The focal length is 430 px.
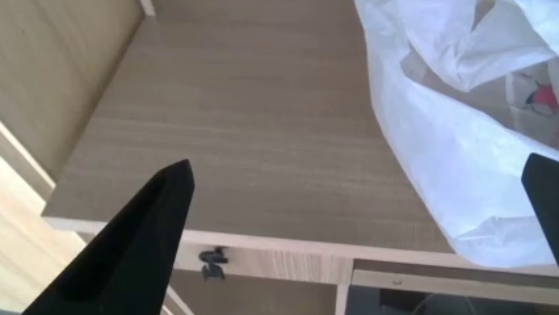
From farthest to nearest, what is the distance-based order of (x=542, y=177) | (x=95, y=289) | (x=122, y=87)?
1. (x=122, y=87)
2. (x=542, y=177)
3. (x=95, y=289)

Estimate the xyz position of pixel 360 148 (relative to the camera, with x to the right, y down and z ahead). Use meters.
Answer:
(0.091, -0.009, 0.480)

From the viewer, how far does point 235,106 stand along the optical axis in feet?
1.736

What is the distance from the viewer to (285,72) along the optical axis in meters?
0.563

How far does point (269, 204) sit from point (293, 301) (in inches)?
23.54

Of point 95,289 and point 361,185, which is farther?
point 361,185

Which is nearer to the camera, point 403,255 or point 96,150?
point 403,255

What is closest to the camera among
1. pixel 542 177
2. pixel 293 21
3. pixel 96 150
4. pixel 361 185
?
pixel 542 177

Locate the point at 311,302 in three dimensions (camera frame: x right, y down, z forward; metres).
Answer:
(0.075, 0.330, 0.964)

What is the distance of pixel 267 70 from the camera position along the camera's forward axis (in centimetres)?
56.7

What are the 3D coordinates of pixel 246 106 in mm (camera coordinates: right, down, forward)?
(-38, -58, 528)

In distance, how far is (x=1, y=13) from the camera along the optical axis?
1.404ft

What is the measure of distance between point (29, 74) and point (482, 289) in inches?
21.61

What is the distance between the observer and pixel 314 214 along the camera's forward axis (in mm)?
431

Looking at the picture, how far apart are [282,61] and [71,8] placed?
245 mm

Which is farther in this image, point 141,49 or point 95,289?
point 141,49

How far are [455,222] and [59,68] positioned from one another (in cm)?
44.2

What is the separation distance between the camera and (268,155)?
0.482m

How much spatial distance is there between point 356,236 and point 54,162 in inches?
13.68

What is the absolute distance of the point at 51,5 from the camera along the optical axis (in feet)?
1.594

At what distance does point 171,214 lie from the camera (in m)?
0.116

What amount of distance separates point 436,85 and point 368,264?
22.2 centimetres

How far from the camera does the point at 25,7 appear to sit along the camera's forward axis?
45.2 centimetres
